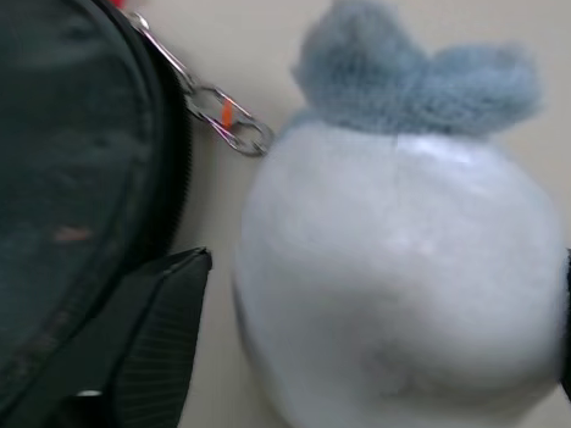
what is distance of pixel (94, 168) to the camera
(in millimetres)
Looks like 145 mm.
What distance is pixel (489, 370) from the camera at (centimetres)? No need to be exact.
Around 7 cm.
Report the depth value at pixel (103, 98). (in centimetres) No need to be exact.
It's about 16 cm away.
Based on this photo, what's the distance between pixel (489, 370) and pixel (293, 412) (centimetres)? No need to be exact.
That's roughly 4 cm.
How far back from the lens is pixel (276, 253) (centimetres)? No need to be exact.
Close to 8 cm.
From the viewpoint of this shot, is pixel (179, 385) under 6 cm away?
no
